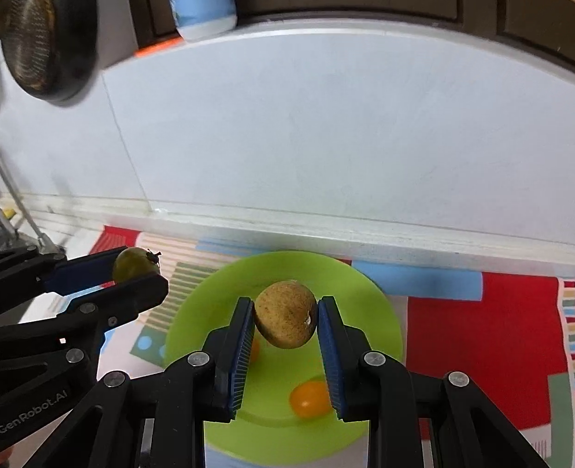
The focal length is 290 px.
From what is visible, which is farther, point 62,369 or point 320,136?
point 320,136

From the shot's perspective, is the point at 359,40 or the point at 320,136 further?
the point at 320,136

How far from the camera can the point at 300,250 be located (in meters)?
0.320

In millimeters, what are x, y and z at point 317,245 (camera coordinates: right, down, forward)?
(32, 12, 309)

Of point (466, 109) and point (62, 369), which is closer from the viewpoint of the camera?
point (62, 369)

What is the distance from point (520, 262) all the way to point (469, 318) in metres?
0.097

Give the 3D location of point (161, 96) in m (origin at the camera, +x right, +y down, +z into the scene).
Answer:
(-0.126, -0.137, 0.240)

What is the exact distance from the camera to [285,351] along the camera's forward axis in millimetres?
247

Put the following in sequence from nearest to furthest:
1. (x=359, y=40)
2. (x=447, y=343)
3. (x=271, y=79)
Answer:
(x=359, y=40)
(x=271, y=79)
(x=447, y=343)

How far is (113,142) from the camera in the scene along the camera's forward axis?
294mm

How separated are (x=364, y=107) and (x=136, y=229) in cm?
34.1

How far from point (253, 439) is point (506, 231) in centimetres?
32.2

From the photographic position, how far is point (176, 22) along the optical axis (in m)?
0.196

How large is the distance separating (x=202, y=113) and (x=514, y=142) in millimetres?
293

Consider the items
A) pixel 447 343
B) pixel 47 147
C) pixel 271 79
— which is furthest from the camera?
pixel 47 147

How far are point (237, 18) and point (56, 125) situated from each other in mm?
304

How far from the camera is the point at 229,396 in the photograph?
0.066 m

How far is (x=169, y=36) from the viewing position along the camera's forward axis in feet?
0.823

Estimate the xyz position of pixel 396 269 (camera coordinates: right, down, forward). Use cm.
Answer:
(11.9, 3.9, 29.3)

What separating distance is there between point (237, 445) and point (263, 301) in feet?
0.512

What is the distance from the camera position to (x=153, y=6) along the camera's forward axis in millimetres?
224

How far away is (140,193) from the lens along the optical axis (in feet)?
1.143

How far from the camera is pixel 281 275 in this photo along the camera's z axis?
301 millimetres
